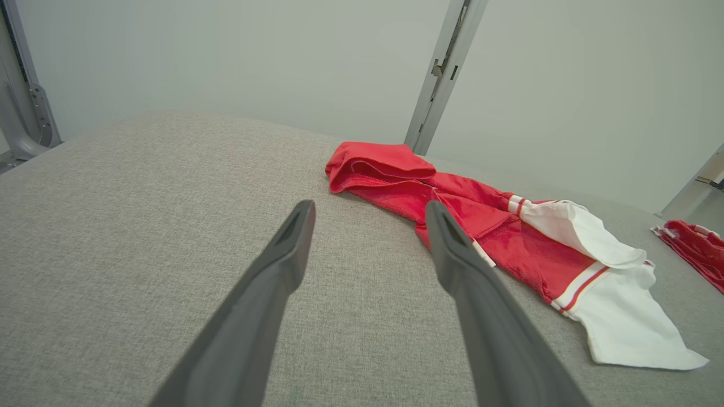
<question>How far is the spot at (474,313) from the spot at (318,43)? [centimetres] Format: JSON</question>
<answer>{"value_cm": 70.6}</answer>
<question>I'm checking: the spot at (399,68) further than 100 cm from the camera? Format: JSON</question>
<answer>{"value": false}</answer>
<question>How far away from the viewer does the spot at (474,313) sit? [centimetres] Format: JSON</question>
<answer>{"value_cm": 6.6}</answer>
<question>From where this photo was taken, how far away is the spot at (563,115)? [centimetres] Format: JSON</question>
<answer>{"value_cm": 75.6}</answer>
